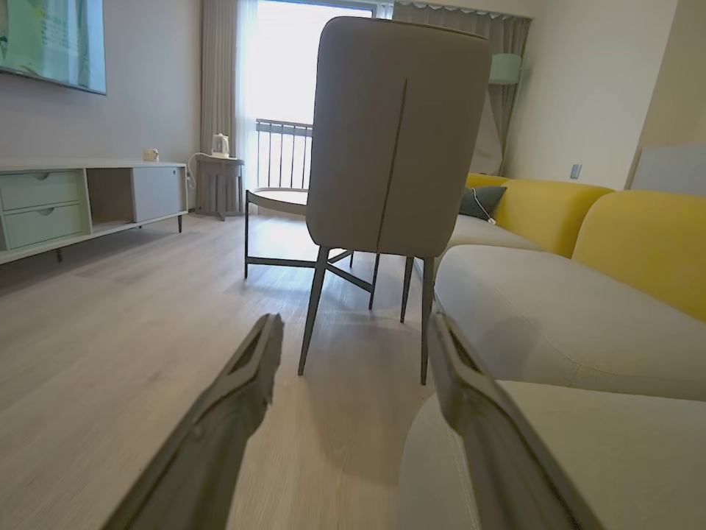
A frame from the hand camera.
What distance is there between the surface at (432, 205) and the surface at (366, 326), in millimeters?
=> Roughly 696 millimeters
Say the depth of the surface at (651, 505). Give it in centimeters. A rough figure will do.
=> Roughly 31 centimeters
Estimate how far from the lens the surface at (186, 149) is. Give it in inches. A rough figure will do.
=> Roughly 138 inches
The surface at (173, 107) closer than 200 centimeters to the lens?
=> No
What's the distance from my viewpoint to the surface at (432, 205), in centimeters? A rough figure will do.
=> Roughly 95 centimeters
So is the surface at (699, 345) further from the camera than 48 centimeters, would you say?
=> Yes
